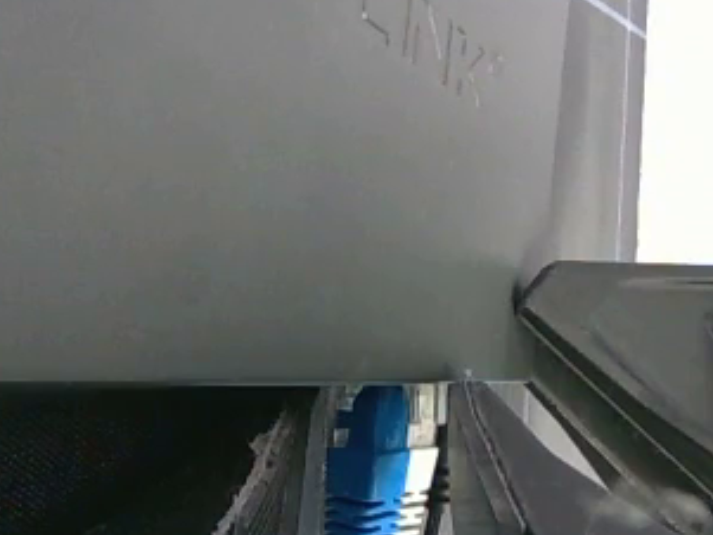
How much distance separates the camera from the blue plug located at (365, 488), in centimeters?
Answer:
14.7cm
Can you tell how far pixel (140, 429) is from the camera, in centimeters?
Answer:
12.3cm
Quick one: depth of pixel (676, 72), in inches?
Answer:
15.9in
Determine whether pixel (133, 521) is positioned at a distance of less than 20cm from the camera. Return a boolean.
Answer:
true
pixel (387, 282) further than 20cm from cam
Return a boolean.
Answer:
false
